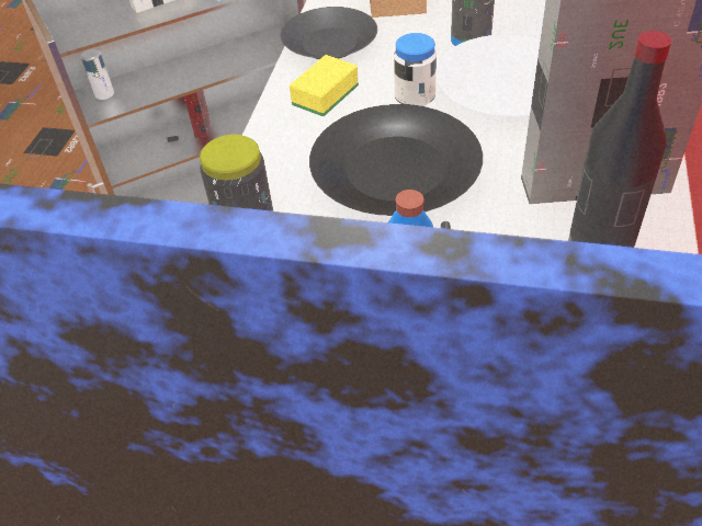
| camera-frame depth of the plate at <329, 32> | 131 centimeters |
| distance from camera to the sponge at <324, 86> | 114 centimeters |
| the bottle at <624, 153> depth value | 76 centimeters |
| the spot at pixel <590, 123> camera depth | 90 centimeters |
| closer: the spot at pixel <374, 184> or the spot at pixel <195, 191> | The spot at pixel <374, 184> |
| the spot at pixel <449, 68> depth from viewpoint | 119 centimeters |
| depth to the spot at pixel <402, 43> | 110 centimeters |
